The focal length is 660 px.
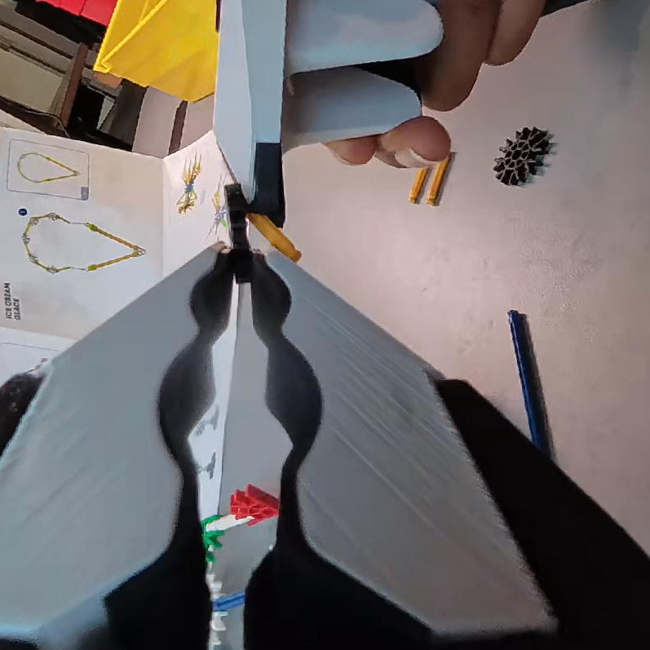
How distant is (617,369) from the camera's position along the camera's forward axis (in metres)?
0.207

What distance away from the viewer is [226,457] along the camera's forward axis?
14.98 inches

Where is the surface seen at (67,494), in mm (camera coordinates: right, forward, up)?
(-31, 75, -20)

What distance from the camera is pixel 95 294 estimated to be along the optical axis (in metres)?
0.540

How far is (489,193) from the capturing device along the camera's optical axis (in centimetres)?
27.5

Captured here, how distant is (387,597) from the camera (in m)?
0.068

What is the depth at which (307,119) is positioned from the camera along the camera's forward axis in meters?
0.189

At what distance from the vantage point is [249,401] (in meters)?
0.380

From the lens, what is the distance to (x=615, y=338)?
21.1 centimetres

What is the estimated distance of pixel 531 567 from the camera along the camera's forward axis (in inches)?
2.88
